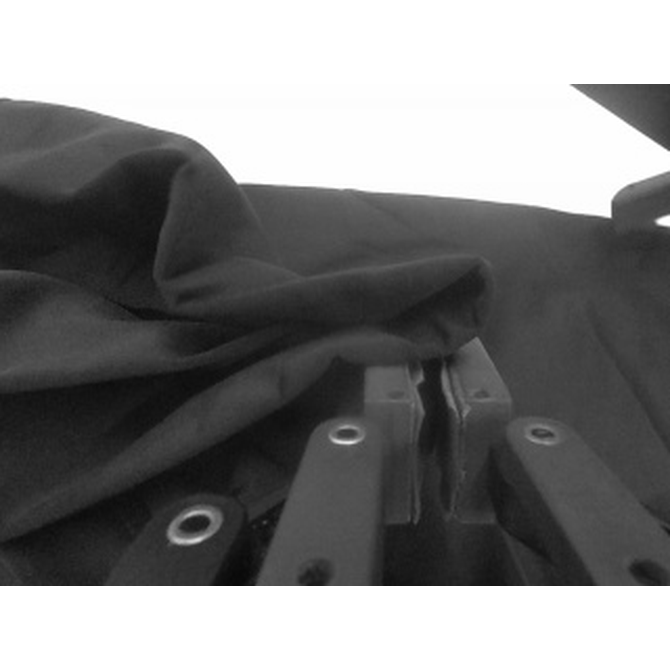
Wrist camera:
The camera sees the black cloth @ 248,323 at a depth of 5 inches.
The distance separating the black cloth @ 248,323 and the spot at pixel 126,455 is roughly 2 inches.
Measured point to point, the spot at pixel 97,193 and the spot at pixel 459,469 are 5 inches apart.
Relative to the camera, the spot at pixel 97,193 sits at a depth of 6 inches.
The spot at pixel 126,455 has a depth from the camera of 5 inches.
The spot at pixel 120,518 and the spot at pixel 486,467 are 4 inches apart.
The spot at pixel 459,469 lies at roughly 3 inches from the camera.
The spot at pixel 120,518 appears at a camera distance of 5 inches.
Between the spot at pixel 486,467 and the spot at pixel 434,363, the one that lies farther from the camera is the spot at pixel 434,363.
